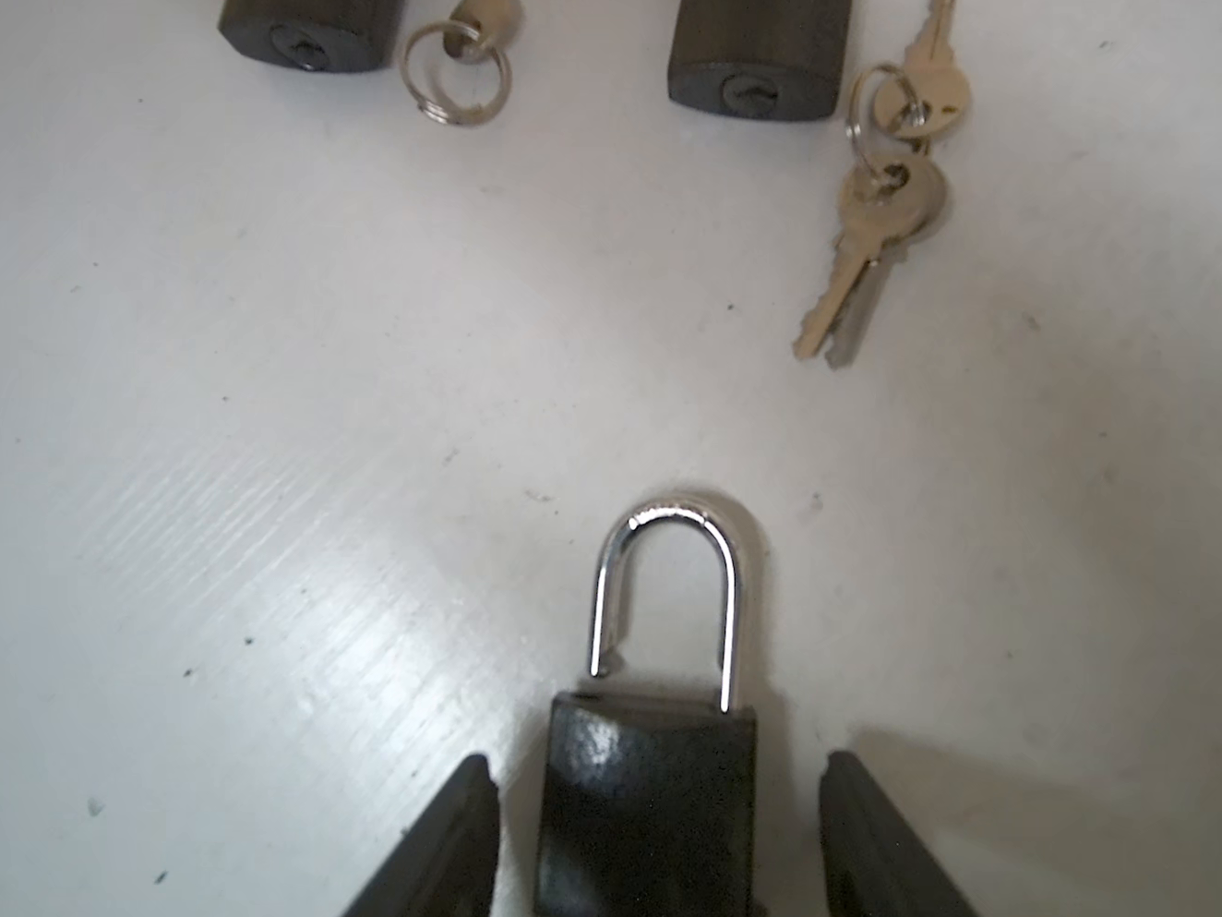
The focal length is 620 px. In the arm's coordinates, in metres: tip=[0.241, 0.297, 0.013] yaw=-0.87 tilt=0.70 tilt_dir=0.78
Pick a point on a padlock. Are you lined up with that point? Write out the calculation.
Padlock: pixel (644, 826)
Where the gripper would land if lowered vertically: (654, 789)
Error right in the picture ≈ -0.001 m
Error up in the picture ≈ -0.004 m
Picture right, in the arm's axes = (cos(yaw), sin(yaw)) = (cos(-0.87), sin(-0.87)) = (0.645, -0.764)
Picture up, in the arm's axes = (-sin(yaw), cos(yaw)) = (0.764, 0.645)
Move = error right × picture right + error up × picture up = -0.001 × (0.645, -0.764) + (-0.004) × (0.764, 0.645) = (-0.004, -0.002) m
New position = tip + move = (0.241, 0.297) + (-0.004, -0.002) = (0.237, 0.295) m
Length of the move = √((-0.004)² + (-0.002)²) = 0.004 m
Lined up (within 0.02 m)? 0.004 < 0.02, so yes
